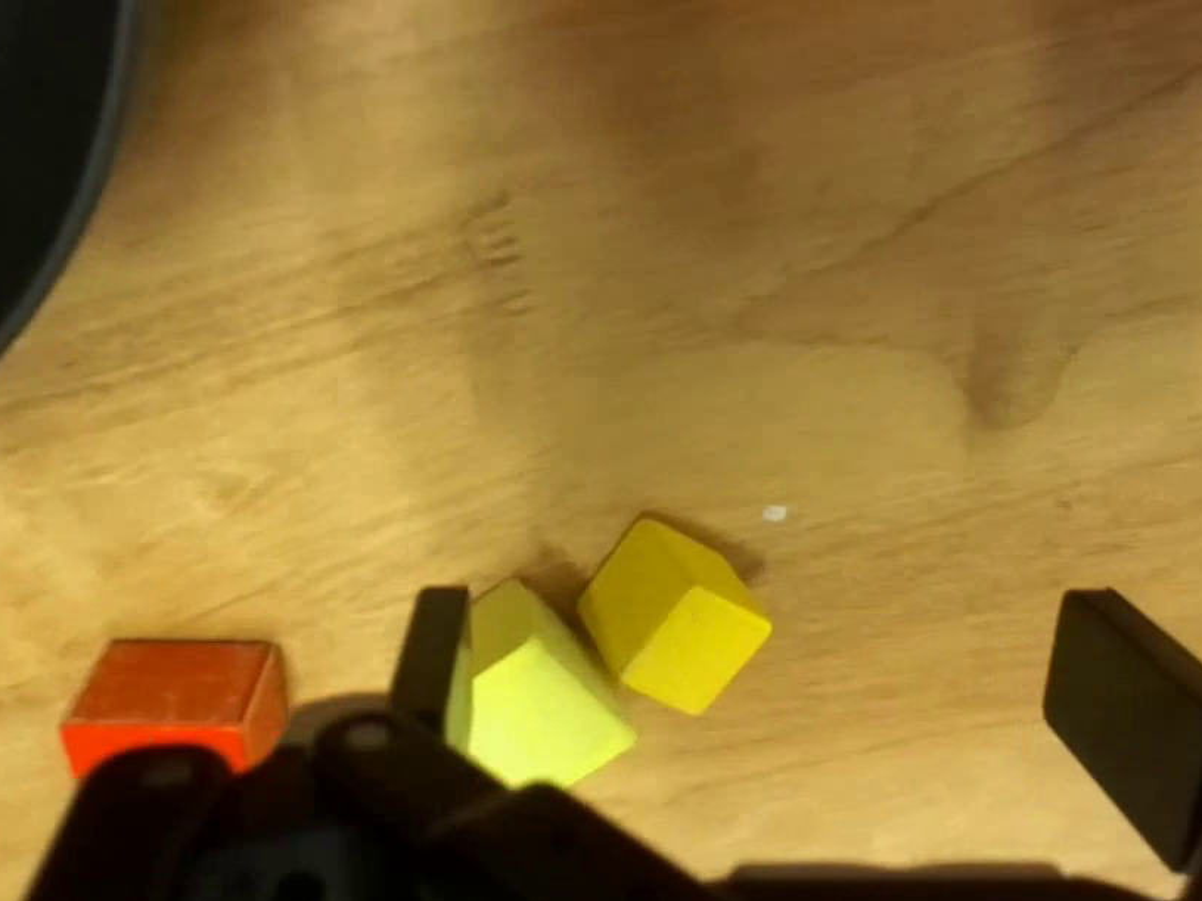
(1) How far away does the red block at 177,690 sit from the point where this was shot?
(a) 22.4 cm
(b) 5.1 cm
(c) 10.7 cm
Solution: (a) 22.4 cm
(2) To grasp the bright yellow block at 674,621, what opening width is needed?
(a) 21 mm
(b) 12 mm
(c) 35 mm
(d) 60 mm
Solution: (c) 35 mm
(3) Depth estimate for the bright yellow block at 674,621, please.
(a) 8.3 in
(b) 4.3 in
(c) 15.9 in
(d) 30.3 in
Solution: (a) 8.3 in
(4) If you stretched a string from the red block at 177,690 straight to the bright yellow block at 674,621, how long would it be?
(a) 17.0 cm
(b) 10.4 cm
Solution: (b) 10.4 cm
